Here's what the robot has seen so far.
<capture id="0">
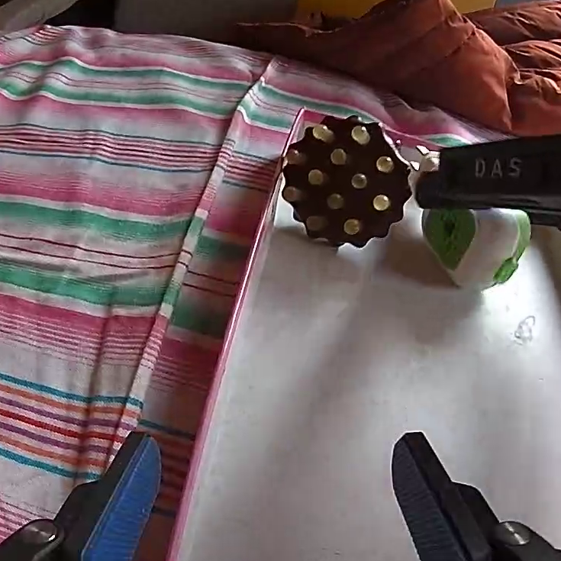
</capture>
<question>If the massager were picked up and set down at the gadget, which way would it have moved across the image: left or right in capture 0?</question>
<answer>right</answer>
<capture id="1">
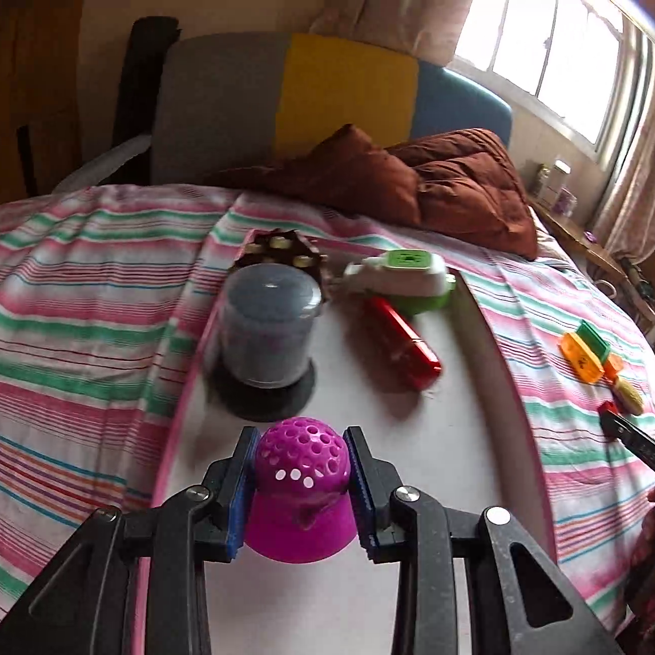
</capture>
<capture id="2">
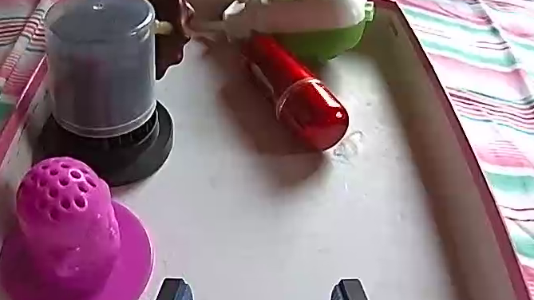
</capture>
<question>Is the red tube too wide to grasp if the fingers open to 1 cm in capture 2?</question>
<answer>yep</answer>
